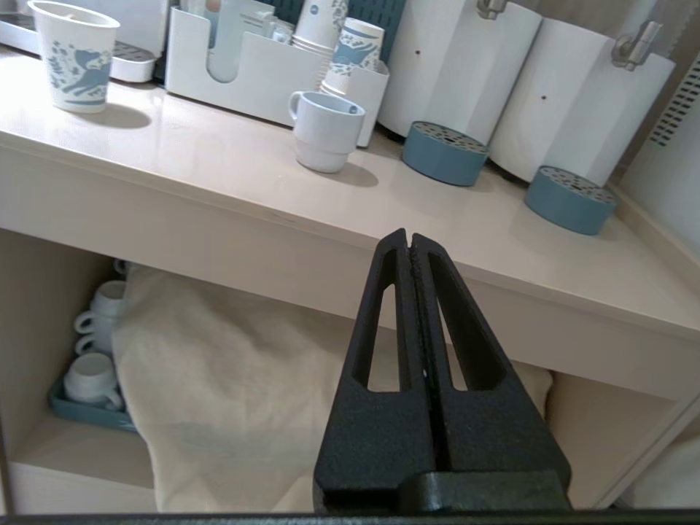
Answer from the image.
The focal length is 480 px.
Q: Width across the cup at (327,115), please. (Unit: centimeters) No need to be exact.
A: 7 cm.
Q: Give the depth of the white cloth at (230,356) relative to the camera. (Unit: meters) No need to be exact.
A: 0.72 m.
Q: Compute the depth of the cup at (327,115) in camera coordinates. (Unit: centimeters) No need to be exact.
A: 51 cm.
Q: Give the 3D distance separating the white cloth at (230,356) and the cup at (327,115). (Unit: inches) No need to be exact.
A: 16 in.
